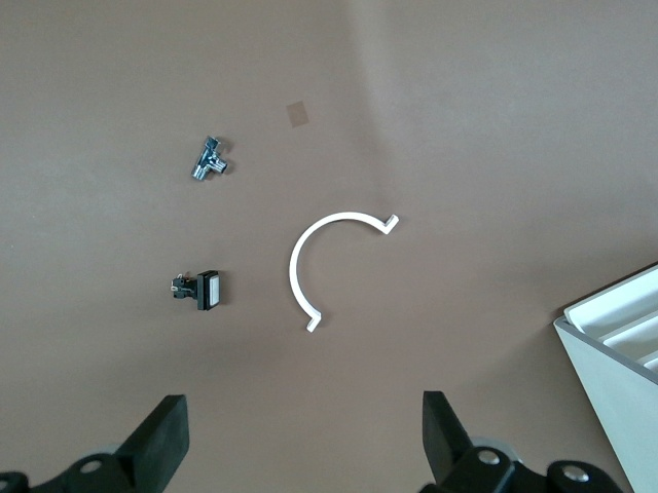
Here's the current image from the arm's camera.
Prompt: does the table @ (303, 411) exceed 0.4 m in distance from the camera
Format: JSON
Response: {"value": true}

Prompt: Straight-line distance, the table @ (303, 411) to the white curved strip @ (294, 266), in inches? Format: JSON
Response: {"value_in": 8.8}

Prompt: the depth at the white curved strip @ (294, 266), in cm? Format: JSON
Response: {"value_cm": 55.0}

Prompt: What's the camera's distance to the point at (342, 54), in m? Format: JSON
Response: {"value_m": 0.521}

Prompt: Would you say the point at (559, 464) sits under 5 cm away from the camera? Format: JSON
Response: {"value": false}

